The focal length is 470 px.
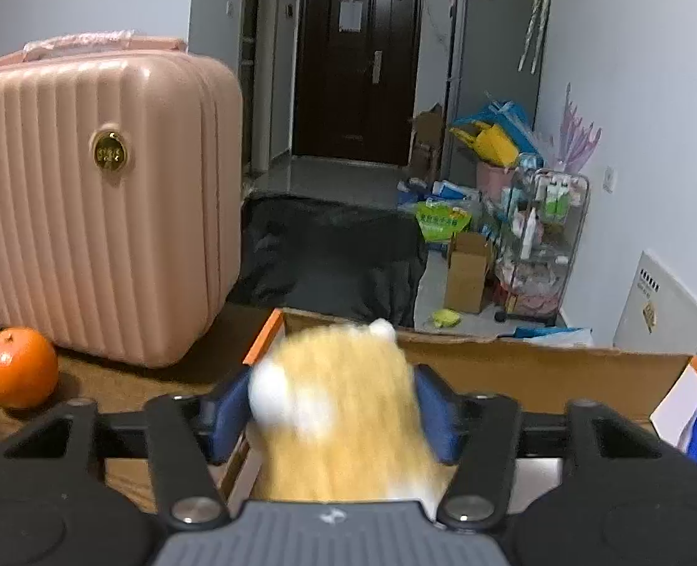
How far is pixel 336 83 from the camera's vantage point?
430.0cm

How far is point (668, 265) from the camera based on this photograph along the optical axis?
107.7 centimetres

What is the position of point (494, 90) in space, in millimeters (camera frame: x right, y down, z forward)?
(886, -1142, 2535)

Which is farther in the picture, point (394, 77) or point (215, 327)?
point (394, 77)

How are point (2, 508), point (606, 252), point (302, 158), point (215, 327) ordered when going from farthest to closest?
1. point (302, 158)
2. point (606, 252)
3. point (215, 327)
4. point (2, 508)

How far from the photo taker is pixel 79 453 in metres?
0.07

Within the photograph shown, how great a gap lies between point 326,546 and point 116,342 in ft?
1.05

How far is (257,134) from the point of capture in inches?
147.67

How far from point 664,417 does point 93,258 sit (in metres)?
0.45

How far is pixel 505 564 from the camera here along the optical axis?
50 millimetres

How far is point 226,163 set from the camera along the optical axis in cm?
35.3

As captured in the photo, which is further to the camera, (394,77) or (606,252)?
(394,77)

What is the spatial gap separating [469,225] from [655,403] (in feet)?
7.43

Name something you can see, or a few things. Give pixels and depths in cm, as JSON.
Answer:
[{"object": "pink ribbed suitcase", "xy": [75, 212], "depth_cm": 27.9}, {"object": "open cardboard box", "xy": [525, 352], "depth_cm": 30.9}]

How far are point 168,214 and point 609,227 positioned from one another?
1.61 meters

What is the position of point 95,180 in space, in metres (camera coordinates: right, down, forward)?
(-0.164, -0.065, 0.267)

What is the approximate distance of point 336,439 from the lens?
0.11m

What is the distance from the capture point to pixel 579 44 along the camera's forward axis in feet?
5.90
